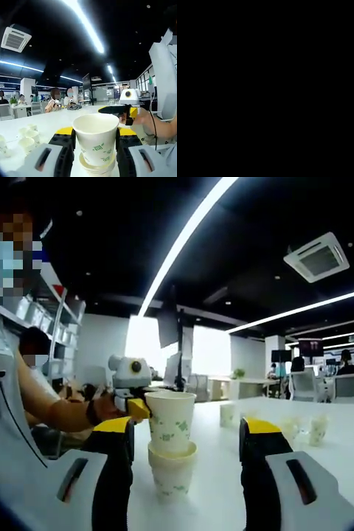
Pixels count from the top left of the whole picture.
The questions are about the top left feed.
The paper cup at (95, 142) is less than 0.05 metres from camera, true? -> No
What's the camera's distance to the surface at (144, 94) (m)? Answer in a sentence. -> That's 2.74 metres.
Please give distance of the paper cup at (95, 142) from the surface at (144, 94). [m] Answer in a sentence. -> It comes to 3.59 metres.
